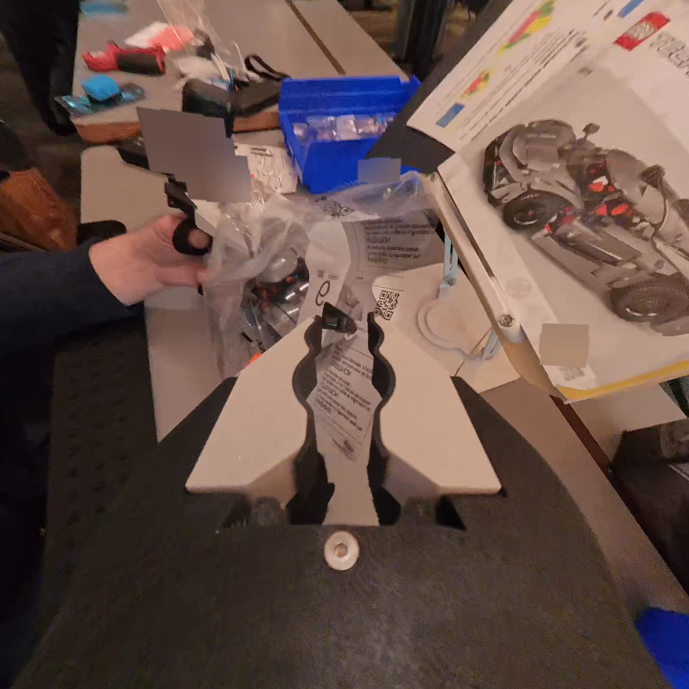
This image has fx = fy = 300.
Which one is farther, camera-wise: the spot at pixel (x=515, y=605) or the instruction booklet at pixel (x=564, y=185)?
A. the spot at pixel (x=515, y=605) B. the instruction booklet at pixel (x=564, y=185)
B
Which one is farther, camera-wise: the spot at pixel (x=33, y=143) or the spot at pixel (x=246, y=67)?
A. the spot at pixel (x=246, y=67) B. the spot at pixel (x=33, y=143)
B
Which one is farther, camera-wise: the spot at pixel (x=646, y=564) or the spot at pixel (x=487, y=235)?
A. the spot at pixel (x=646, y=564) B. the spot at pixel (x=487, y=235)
A
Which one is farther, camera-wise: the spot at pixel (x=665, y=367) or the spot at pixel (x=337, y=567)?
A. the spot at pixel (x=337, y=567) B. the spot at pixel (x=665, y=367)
B
